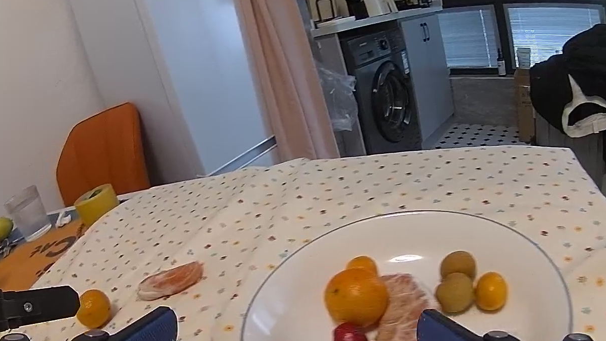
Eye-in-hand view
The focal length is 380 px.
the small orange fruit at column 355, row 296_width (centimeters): 4.2
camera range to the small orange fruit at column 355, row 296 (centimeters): 23.4
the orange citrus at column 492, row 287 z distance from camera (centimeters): 21.8
